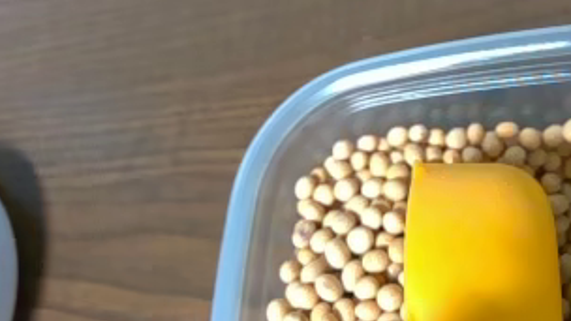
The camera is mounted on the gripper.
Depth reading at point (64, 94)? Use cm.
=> 33.7 cm
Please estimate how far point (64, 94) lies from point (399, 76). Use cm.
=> 22.4 cm
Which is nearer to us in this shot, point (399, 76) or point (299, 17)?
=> Point (399, 76)
